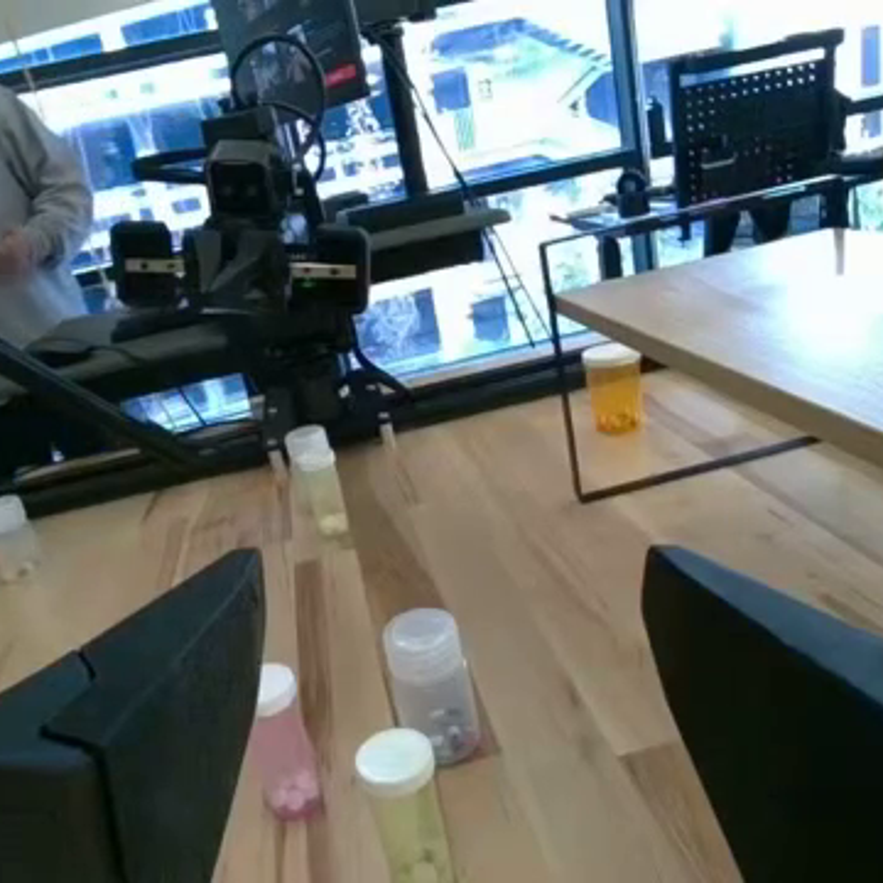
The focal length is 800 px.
Prompt: If the camera panned right, would the pink bottle at (280, 739)'s distance from the centre of the view grow?
Response: yes

Prompt: If a spotlight crossed the photo starting at the left edge, would it light the pink bottle at (280, 739) before or after lighting the centre?
Response: before

